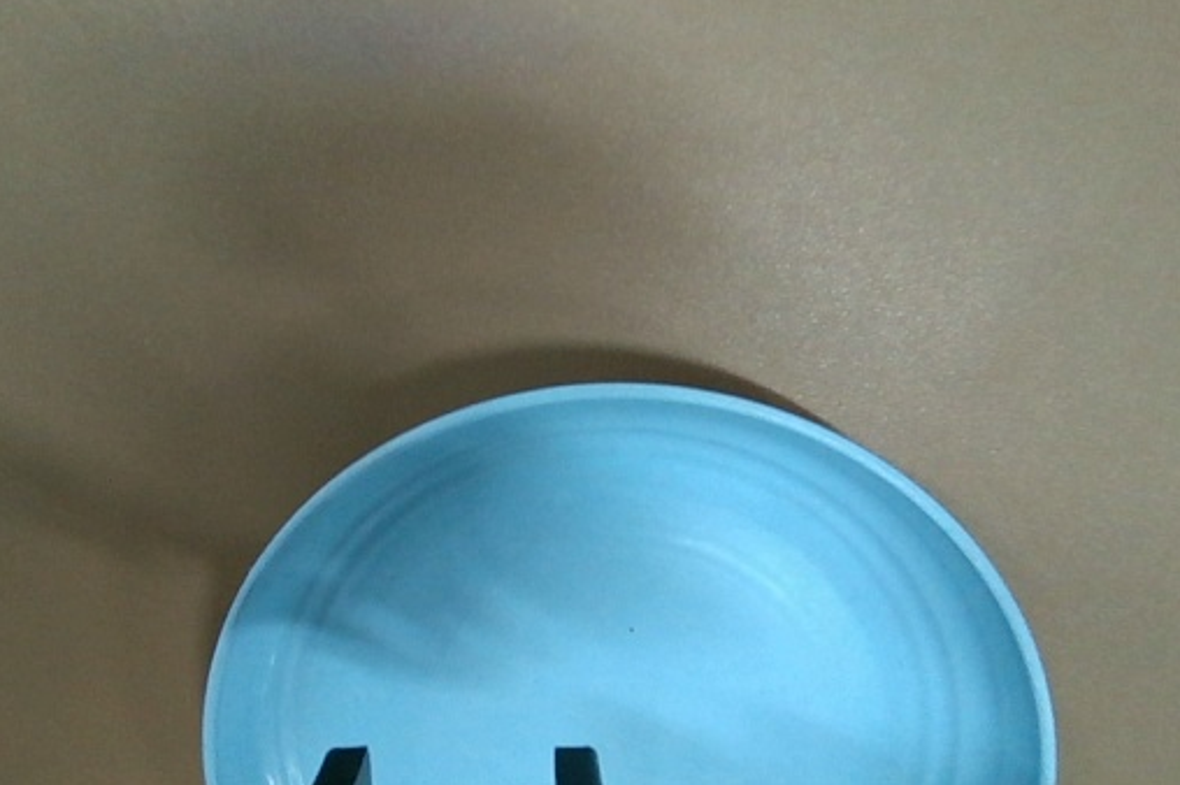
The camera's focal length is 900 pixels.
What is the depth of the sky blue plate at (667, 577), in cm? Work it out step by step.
Physical size ≈ 17.8 cm
Edge pixels: (246, 578), (1051, 720)
Size in pixels = √((1051 − 246)² + (720 − 578)²) = 817 px
Depth = focal length × physical size / size in pixels = 900 × 17.8 / 817 = 19.6 cm
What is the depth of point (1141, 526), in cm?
20.6
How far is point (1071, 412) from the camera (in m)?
0.200
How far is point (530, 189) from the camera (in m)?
0.196
